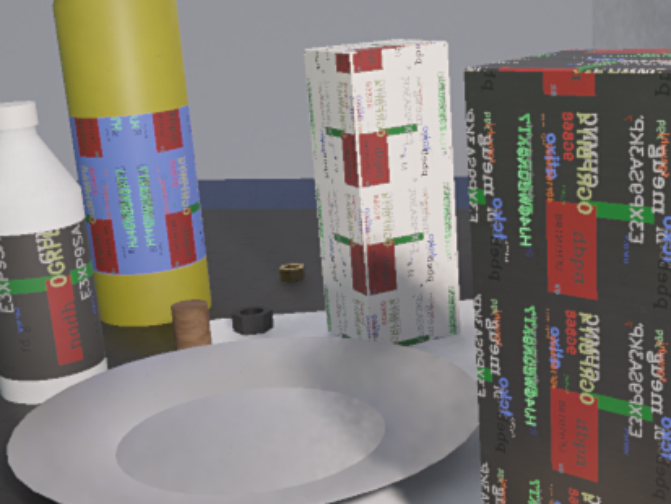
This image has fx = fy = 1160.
- the cylinder at x=190, y=324 depth value: 77.0 centimetres
- the plate at x=244, y=428 distance from lens: 63.8 centimetres
- more remote of the point at x=65, y=12 and the point at x=143, y=428: the point at x=65, y=12
- how much farther the point at x=109, y=205 is than the point at x=582, y=191: 46.7 centimetres
- far object the point at x=341, y=491 vs the point at x=216, y=360: the point at x=216, y=360
- the point at x=111, y=88 observed depth: 82.3 centimetres
